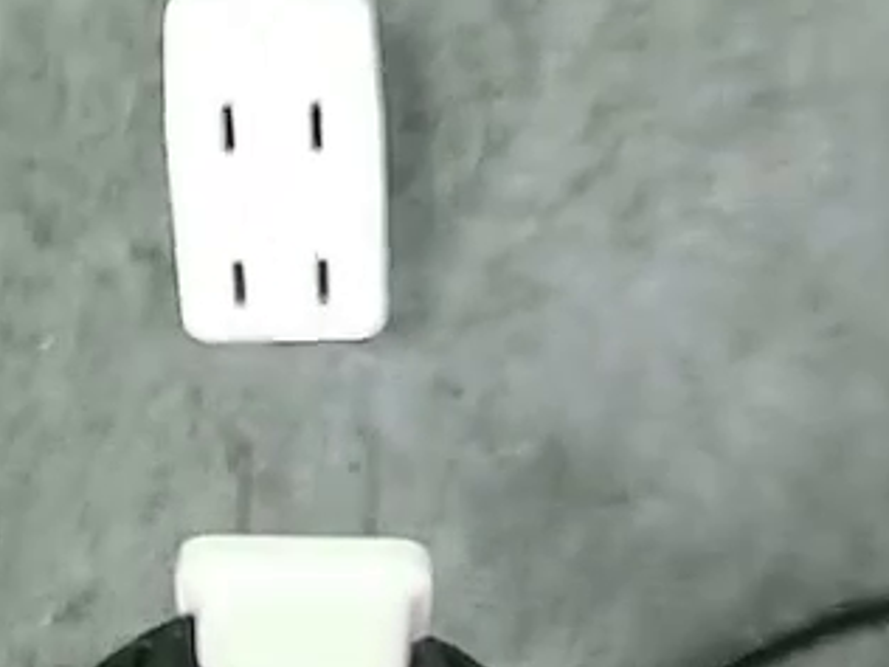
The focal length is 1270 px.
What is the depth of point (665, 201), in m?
0.196
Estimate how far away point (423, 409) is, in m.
0.209
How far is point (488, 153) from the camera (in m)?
0.192
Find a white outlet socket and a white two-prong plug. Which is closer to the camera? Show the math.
White outlet socket: pixel (274, 167), depth: about 17.2 cm
White two-prong plug: pixel (302, 626), depth: about 12.3 cm
Depths: 12.3 < 17.2
Closer: white two-prong plug
